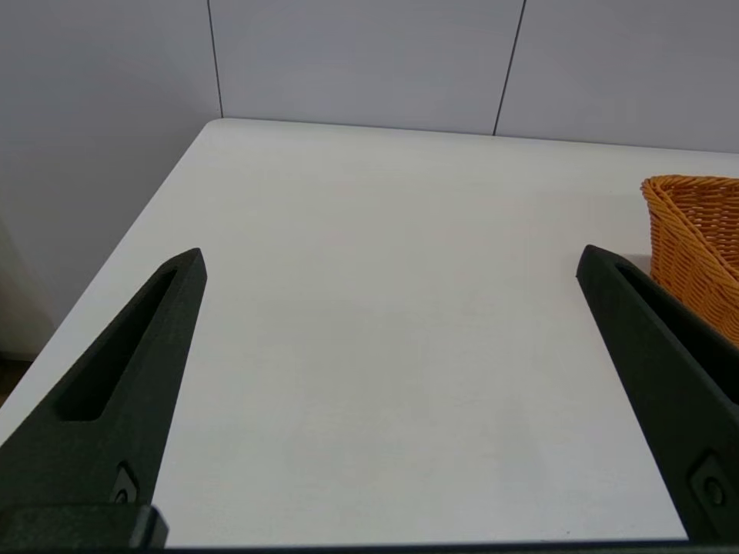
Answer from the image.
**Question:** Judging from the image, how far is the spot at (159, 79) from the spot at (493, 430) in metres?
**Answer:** 0.589m

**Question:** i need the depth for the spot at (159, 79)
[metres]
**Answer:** 0.638m

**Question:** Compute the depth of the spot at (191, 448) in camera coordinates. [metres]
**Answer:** 0.300m

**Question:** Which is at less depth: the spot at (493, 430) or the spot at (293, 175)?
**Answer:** The spot at (493, 430)

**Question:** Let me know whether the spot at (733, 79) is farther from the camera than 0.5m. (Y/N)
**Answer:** Y

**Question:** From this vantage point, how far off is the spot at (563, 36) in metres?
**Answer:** 0.612m

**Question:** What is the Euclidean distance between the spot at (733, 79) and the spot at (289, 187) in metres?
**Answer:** 0.597m

